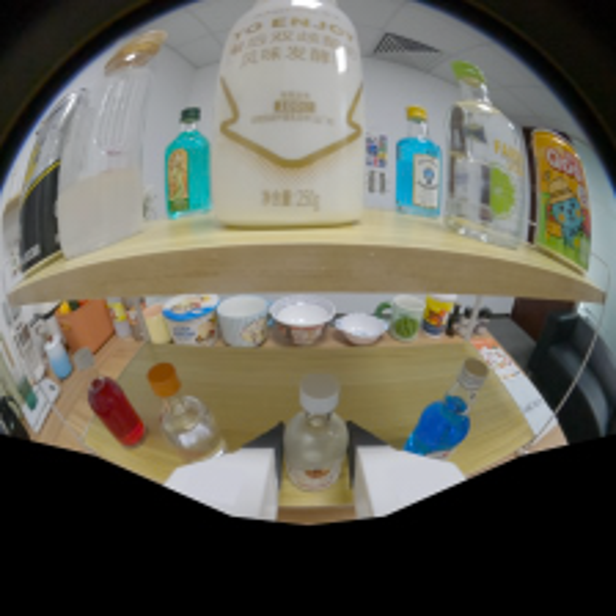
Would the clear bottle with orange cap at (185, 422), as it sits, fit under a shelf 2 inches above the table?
no
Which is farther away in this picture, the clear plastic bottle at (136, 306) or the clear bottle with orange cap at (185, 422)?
The clear plastic bottle is more distant.
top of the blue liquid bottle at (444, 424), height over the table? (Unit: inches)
It reaches 3.9 inches.
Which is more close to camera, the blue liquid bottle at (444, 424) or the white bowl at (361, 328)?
The blue liquid bottle, it seems.
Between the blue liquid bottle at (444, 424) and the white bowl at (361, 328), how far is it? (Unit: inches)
About 19.0 inches.
